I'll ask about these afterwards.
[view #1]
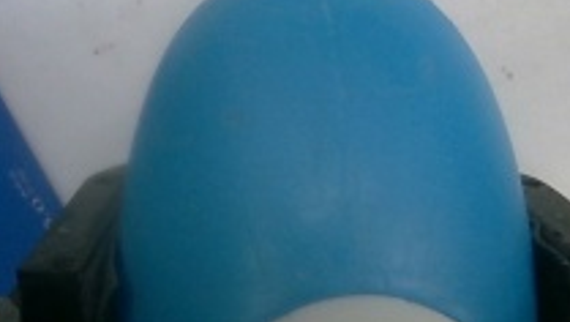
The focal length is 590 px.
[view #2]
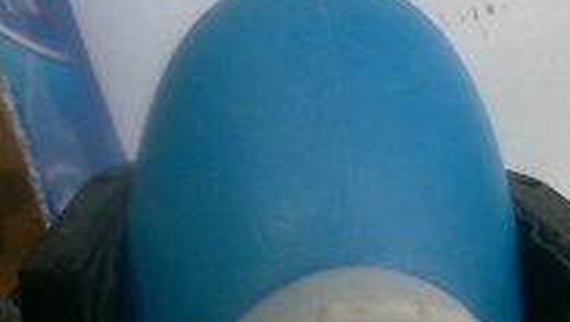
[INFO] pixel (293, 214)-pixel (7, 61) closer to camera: Pixel (293, 214)
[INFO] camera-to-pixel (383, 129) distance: 8.1 cm
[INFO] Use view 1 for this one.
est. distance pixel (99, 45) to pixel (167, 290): 22.7 cm
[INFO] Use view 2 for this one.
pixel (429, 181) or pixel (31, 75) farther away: Pixel (31, 75)
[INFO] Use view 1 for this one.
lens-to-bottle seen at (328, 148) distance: 7.8 cm
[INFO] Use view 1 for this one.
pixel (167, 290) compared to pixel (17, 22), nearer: Pixel (167, 290)
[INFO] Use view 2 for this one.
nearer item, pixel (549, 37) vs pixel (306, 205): Pixel (306, 205)
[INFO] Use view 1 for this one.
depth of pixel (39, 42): 27.5 cm
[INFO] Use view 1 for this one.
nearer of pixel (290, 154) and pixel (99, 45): Pixel (290, 154)
